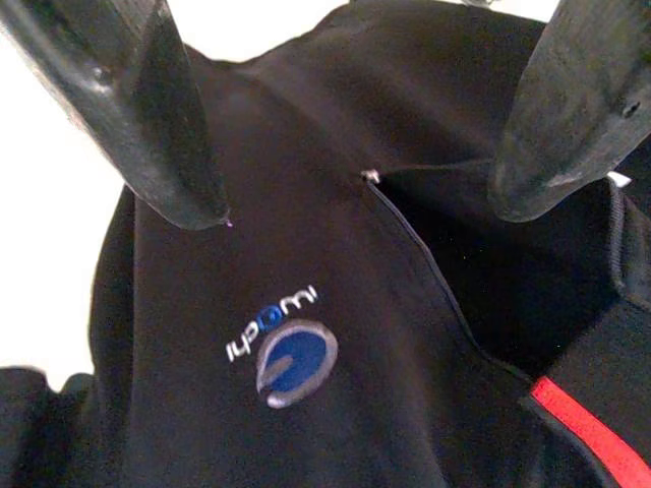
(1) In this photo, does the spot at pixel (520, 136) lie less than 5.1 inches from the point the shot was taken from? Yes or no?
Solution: Yes
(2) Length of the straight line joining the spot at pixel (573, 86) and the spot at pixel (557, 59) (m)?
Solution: 0.006
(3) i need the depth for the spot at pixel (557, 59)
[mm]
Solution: 72
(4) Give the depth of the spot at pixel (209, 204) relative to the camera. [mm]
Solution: 89
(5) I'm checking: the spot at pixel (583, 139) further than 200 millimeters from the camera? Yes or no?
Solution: No
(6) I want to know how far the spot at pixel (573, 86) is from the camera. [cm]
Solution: 7.0
